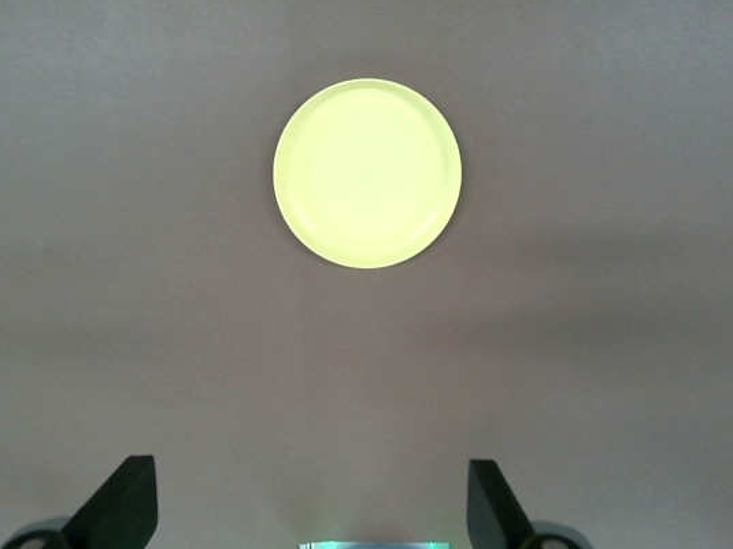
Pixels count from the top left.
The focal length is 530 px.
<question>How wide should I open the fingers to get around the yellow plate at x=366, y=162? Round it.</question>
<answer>The physical width of the yellow plate at x=366, y=162 comes out to 18 cm.</answer>
